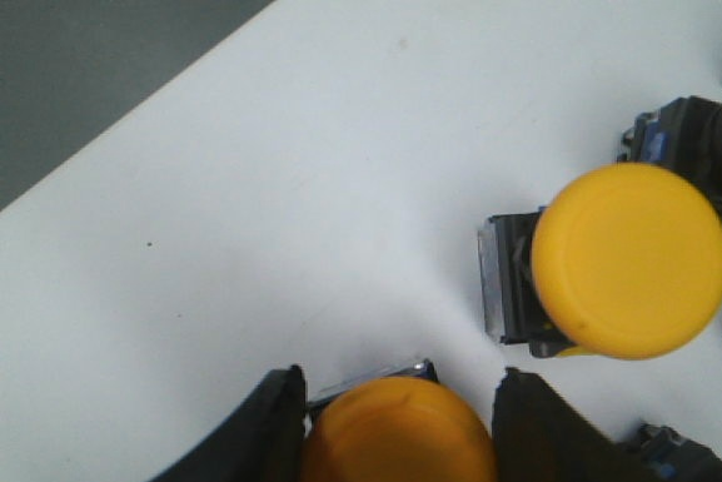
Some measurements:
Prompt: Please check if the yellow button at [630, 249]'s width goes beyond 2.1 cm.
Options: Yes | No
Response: Yes

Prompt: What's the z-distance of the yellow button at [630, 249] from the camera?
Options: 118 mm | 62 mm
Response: 118 mm

